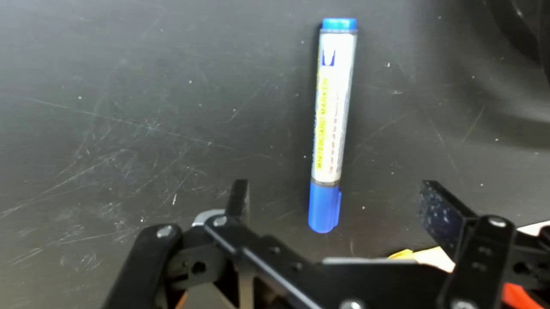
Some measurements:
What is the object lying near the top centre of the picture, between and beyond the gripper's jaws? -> A whiteboard marker
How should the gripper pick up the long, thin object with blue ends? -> Grip it gently across the middle of its barrel.
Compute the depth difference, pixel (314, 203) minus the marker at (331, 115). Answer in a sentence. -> It's 0.029 metres deeper.
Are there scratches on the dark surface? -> Yes, there are.
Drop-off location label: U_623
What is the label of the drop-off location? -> U_623
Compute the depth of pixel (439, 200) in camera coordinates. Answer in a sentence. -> The depth is 0.139 metres.
